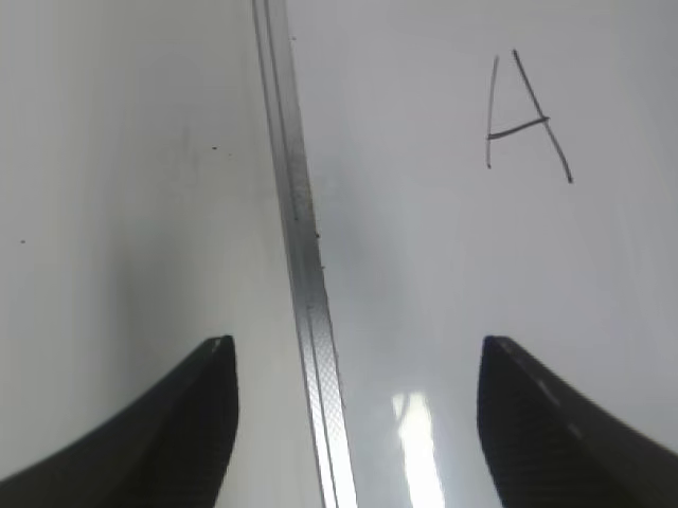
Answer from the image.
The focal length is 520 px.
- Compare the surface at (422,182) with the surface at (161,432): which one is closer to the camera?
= surface at (161,432)
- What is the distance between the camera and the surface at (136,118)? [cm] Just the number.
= 29.2
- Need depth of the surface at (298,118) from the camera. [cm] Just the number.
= 29.5
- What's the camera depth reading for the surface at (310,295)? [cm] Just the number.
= 28.5
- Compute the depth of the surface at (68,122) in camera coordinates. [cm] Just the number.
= 29.0
